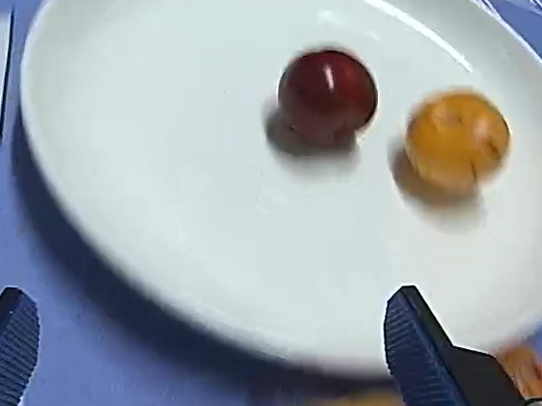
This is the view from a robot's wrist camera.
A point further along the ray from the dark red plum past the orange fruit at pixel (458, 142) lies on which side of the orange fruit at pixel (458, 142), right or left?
Right.
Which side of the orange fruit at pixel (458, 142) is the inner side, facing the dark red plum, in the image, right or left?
Left.
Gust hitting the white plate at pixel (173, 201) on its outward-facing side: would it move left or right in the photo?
Right.
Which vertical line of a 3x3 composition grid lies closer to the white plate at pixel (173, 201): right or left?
Left.
